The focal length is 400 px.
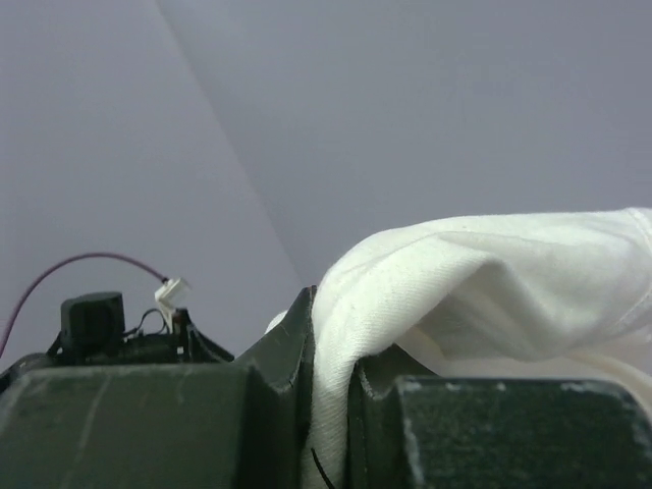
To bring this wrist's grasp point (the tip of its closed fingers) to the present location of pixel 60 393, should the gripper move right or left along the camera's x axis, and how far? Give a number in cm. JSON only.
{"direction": "left", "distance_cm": 2.1}

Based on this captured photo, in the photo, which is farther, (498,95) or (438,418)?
(498,95)

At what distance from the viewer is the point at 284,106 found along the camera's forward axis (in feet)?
2.294

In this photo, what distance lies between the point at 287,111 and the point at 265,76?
0.072 metres

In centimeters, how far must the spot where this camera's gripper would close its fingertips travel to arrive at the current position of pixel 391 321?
6.2

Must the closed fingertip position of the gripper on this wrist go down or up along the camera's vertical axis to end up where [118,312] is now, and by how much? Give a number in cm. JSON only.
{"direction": "down", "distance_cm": 6.3}

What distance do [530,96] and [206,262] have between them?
0.678 metres

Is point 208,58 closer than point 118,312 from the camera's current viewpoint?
No

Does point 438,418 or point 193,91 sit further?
point 193,91

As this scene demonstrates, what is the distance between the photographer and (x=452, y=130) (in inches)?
19.88

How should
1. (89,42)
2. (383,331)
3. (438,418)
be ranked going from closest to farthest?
(438,418) < (383,331) < (89,42)

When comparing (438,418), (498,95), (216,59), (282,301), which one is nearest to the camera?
(438,418)

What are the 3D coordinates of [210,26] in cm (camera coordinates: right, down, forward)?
(-22.7, -41.0, 72.6)

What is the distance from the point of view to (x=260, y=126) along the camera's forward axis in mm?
778

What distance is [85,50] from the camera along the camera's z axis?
65.2cm

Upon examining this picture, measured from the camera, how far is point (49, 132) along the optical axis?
63.8 cm

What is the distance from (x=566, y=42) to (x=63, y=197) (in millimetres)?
750

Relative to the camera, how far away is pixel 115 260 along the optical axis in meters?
0.735

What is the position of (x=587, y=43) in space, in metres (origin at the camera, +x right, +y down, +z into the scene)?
(0.251, -0.206, 0.393)

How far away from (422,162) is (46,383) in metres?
0.559

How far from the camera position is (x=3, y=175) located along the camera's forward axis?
0.607 m

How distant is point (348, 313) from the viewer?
0.091m

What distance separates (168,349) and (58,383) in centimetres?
56.8

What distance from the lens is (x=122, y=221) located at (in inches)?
28.95

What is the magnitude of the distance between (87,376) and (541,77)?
501 mm

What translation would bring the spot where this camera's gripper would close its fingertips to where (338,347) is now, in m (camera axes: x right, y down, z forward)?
(0.002, 0.003, -0.063)

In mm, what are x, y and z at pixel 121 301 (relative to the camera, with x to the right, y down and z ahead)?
(-280, 66, 525)
